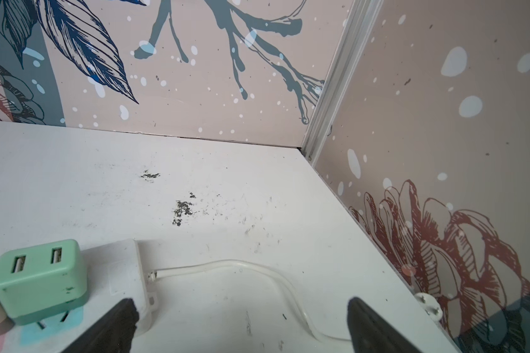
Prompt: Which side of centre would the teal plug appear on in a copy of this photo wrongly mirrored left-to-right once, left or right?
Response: right

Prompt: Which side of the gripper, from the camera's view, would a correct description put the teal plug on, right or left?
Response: left

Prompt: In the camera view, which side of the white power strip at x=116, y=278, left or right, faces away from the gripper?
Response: left

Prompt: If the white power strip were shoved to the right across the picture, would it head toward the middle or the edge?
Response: the middle

